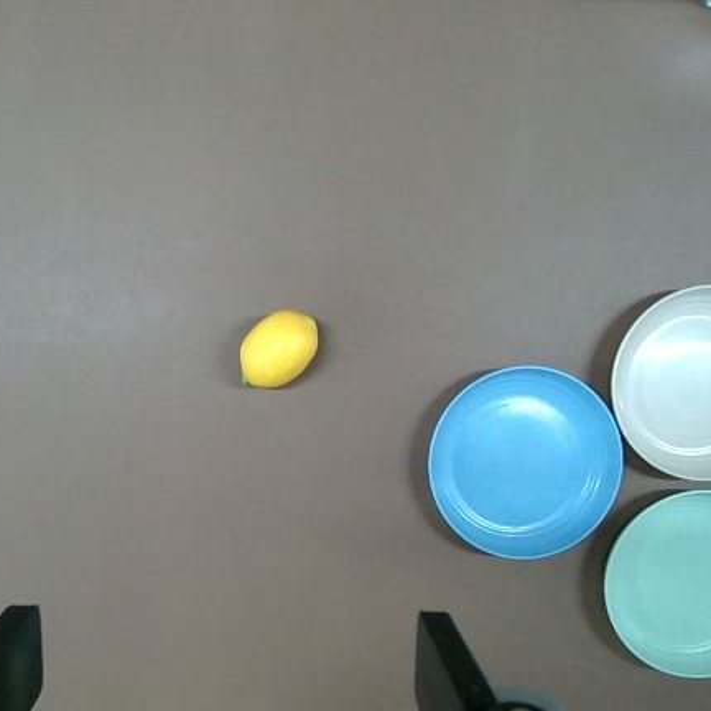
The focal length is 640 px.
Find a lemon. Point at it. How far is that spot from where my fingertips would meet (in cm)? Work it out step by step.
Where the fingertips would meet: pixel (230, 643), depth ≈ 16.4 cm
Lemon: pixel (277, 349), depth ≈ 60.8 cm
Forward = object depth − fingertip depth = 60.8 − 16.4 = 44.4 cm
Right of the fingertips ≈ 1.7 cm
Down from the fingertips ≈ -11.2 cm
Distance = √(forward² + right² + down²) = √(44.4² + 1.7² + (-11.2)²) = 45.8 cm
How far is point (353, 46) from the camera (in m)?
0.646
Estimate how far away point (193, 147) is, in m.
0.654
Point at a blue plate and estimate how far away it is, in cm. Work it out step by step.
Location: (525, 448)
Opposite edges: (428, 463), (622, 463)
Size in the image = 622 − 428 = 194 px
Physical size ≈ 19.5 cm
Distance = focal length × physical size ÷ size in the image = 640 × 19.5 ÷ 194 = 64.3 cm
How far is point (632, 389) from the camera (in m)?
0.647
